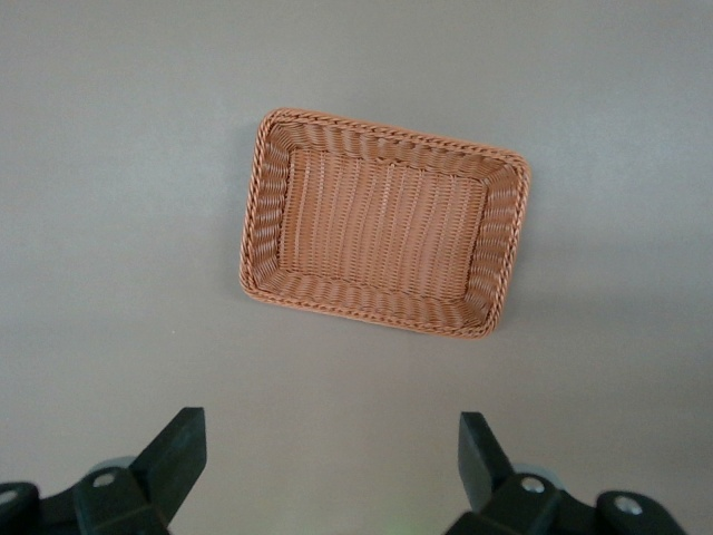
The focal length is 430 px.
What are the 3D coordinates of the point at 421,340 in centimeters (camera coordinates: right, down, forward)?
(9.0, 10.0, 63.5)

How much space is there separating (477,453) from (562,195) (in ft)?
1.836

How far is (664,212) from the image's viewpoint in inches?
23.71

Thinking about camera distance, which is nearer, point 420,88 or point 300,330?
point 420,88

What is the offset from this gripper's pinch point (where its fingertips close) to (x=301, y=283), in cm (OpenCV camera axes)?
(-7.1, -4.6, 43.9)

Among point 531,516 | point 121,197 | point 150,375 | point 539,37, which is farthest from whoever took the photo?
point 150,375

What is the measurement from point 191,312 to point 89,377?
191 millimetres

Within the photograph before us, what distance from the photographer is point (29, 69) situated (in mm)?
582

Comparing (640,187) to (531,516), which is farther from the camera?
(640,187)

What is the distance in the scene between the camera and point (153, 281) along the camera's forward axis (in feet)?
2.055

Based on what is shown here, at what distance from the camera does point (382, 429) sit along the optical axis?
657 millimetres

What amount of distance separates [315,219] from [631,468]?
2.014 feet

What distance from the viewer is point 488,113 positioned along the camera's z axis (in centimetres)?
58.4

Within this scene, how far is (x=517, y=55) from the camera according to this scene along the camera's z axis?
573mm

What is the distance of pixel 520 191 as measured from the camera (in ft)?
1.761

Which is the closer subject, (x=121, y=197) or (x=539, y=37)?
(x=539, y=37)

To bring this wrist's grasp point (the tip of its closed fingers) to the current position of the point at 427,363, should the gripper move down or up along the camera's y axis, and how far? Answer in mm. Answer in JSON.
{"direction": "down", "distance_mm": 73}

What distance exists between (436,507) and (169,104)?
2.349ft

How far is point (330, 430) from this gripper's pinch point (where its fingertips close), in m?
0.527

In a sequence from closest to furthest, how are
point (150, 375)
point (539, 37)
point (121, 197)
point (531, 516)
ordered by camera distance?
point (531, 516)
point (539, 37)
point (121, 197)
point (150, 375)

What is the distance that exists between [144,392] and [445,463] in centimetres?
47.3

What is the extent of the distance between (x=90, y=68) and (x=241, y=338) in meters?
0.423

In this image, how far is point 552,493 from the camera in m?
0.103

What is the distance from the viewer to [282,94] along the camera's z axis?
58.3 centimetres

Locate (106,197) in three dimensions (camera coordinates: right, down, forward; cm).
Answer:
(-36.0, -10.6, 60.8)

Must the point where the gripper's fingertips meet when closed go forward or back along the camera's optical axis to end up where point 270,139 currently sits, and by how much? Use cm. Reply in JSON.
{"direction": "forward", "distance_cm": 37.7}

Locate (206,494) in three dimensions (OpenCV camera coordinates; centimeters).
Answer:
(-24.2, 35.1, 67.7)
